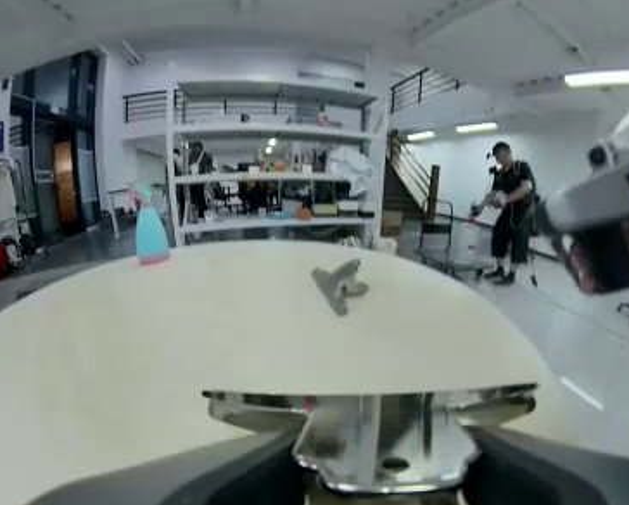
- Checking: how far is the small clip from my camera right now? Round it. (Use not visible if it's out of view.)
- Approx. 0.4 m.
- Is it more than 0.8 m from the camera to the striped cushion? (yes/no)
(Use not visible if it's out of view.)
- not visible
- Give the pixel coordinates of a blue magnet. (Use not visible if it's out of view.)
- not visible
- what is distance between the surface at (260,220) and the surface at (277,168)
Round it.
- Approx. 0.5 m.
